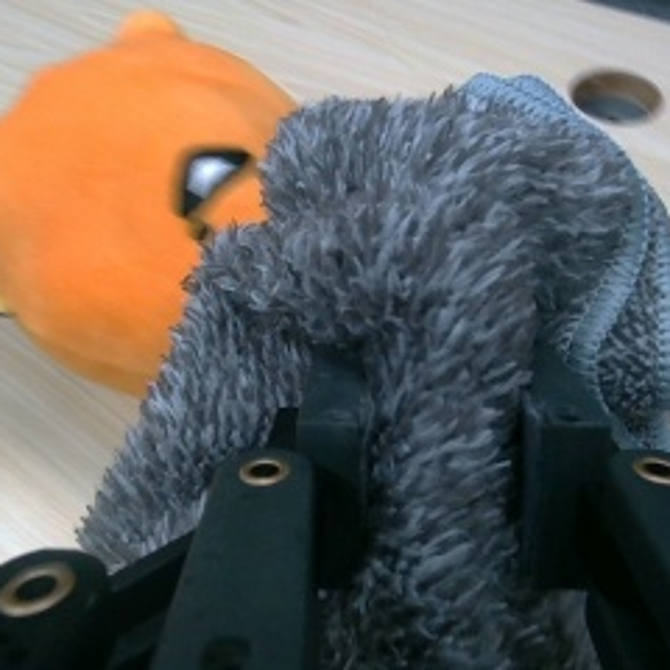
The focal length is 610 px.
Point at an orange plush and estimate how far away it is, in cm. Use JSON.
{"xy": [107, 174], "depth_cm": 17.5}
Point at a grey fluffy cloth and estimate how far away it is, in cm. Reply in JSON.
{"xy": [464, 235], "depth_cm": 8.6}
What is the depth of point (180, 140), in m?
0.172
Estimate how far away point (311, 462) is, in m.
0.076
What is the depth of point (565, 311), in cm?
9.9
